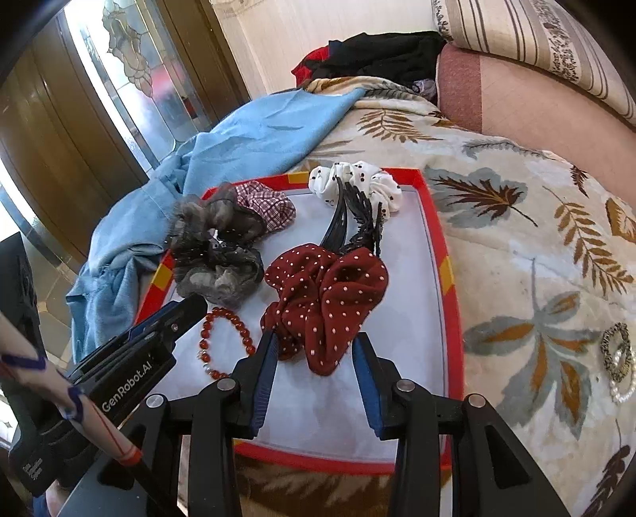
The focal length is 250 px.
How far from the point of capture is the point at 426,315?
0.534 ft

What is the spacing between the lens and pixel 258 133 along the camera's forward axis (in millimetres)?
441

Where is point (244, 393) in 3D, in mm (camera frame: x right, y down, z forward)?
(-24, 41, 76)

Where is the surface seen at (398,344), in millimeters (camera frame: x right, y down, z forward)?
(57, 47, 156)

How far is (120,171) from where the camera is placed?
61.0 cm

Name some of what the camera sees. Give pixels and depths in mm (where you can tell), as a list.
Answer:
- leaf-print bedspread [529,247]
- grey sheer scrunchie [215,255]: 195 mm
- plaid scrunchie [266,203]: 225 mm
- white dotted scrunchie [358,183]: 203 mm
- red bead bracelet [241,328]
- dark red dotted scrunchie [330,294]: 129 mm

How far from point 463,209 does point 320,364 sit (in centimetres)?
21.8

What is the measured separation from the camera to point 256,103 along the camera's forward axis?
1.657 ft

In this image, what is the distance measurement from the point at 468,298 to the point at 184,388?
0.801ft

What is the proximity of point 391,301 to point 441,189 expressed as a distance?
165mm

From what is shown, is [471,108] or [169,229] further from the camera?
[471,108]

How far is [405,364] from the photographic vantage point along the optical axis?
5.75 inches

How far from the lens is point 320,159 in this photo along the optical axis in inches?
13.19

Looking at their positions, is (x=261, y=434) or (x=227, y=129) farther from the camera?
(x=227, y=129)

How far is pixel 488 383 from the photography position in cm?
12.6

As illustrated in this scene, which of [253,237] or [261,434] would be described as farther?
[253,237]

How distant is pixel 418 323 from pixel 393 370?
86 mm

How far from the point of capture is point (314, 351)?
0.402 feet
